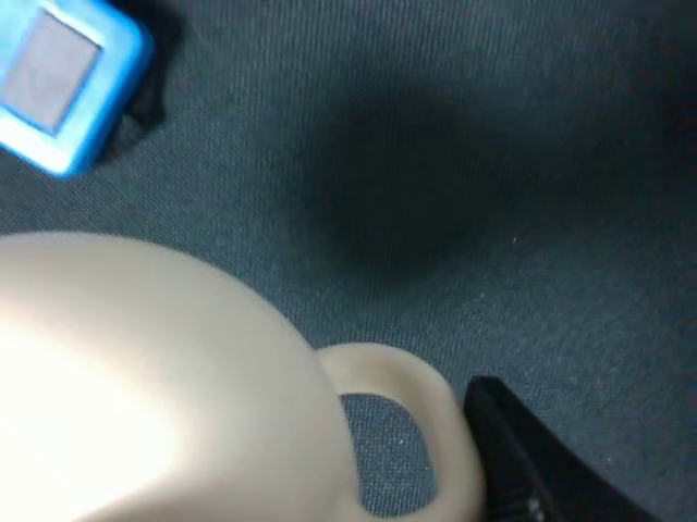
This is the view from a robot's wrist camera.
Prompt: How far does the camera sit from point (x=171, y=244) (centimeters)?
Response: 23.9 centimeters

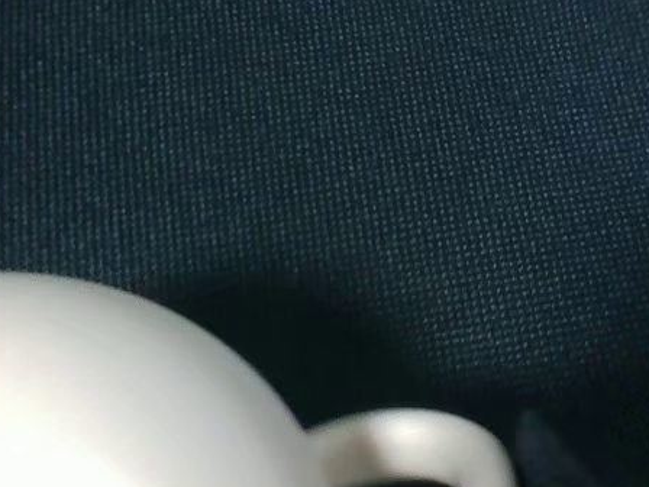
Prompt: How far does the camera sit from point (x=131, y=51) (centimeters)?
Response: 19.5 centimeters

